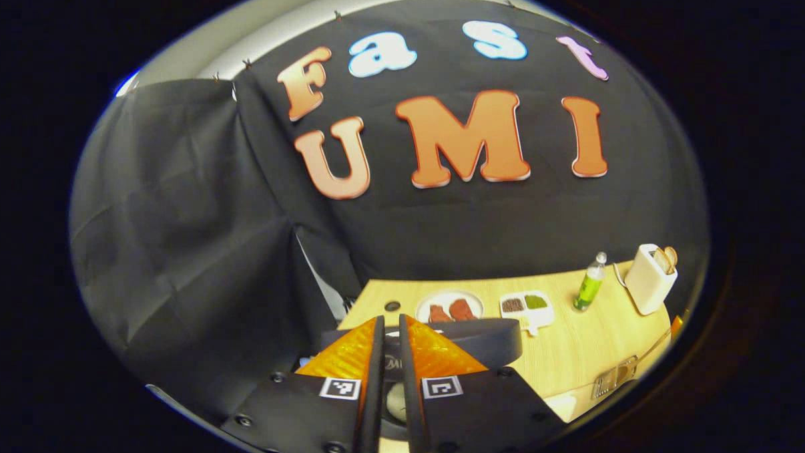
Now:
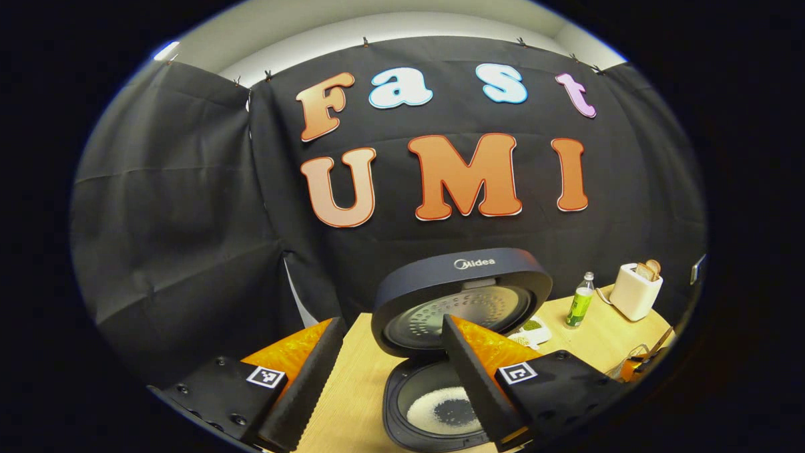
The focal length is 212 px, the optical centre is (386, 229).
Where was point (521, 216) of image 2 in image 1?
[531, 180]
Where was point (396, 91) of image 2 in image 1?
[376, 57]
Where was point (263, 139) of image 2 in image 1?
[256, 122]
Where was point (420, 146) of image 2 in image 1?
[408, 110]
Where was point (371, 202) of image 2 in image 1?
[366, 171]
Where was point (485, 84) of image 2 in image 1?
[476, 41]
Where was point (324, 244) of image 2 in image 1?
[330, 213]
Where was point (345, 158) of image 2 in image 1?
[334, 130]
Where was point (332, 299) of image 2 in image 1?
[346, 266]
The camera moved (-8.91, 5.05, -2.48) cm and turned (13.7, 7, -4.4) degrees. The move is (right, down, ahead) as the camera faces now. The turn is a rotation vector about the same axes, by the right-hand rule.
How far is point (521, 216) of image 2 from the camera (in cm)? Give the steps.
Match in image 1: (531, 180)
Lens distortion: too large to triangulate
Depth ≈ 60.7 cm
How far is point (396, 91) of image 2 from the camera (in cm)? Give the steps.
Match in image 1: (376, 57)
Lens distortion: too large to triangulate
Depth ≈ 64.1 cm
